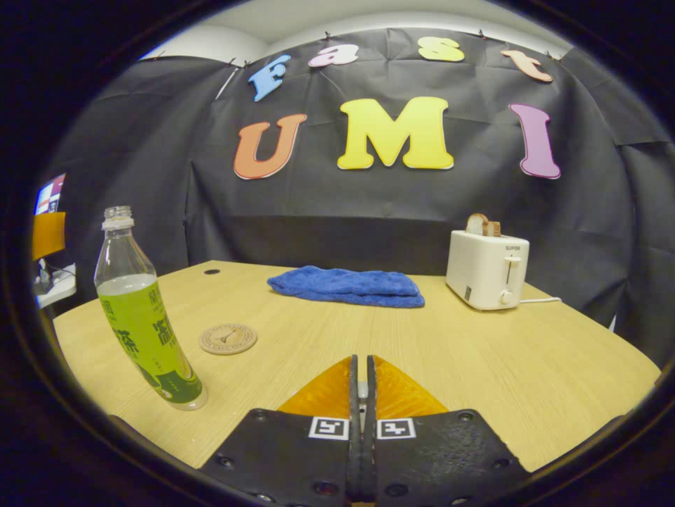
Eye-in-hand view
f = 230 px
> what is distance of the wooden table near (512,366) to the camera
Roughly 18.4 centimetres from the viewpoint.
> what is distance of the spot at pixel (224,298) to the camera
Roughly 44.9 centimetres from the viewpoint.
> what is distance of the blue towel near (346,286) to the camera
Roughly 49.1 centimetres from the viewpoint.
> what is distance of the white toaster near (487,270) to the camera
Roughly 35.3 centimetres from the viewpoint.
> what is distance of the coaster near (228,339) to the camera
Roughly 28.5 centimetres from the viewpoint.
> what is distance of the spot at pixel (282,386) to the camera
Roughly 19.7 centimetres from the viewpoint.
